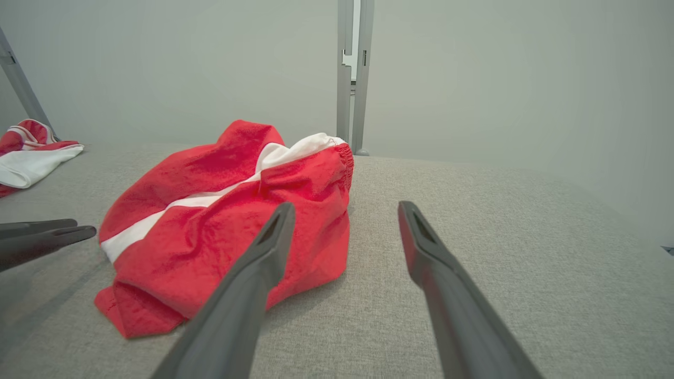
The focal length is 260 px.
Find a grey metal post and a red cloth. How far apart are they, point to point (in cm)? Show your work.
Grey metal post: pixel (364, 35), depth ≈ 61.5 cm
Red cloth: pixel (179, 230), depth ≈ 18.7 cm
Offset in the image plane ≈ 43.9 cm
Depth offset = 61.5 - 18.7 = 42.8 cm
Distance = √(offset in the image plane² + depth offset²) = √(43.9² + 42.8²) = 61.3 cm
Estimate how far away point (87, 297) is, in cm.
19.9
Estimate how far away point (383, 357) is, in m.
0.173
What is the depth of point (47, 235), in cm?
20.4
